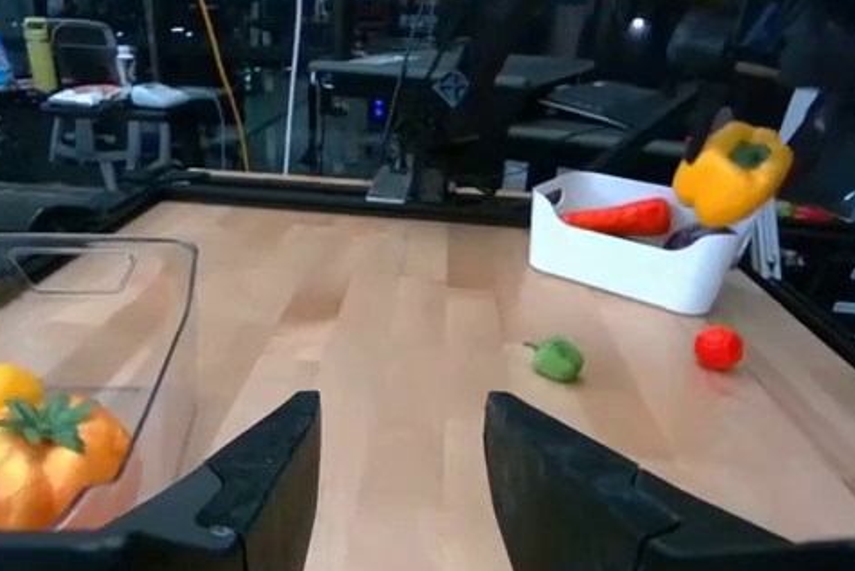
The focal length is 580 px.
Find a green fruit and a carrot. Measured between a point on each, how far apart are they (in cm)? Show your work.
Green fruit: at (558, 361), depth ≈ 43.2 cm
Carrot: at (639, 218), depth ≈ 62.6 cm
Gap in the image plane ≈ 20.9 cm
Depth gap = 62.6 - 43.2 = 19.4 cm
Total distance = √(gap in the image plane² + depth gap²) = √(20.9² + 19.4²) = 28.5 cm
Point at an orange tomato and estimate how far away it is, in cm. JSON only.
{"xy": [47, 451], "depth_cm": 25.7}
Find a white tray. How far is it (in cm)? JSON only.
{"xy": [670, 280], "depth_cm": 53.7}
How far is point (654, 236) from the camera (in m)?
0.643
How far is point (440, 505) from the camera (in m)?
0.323
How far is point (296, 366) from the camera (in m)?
0.442
